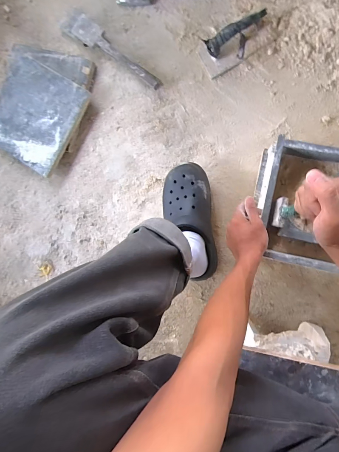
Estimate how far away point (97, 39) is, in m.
0.655
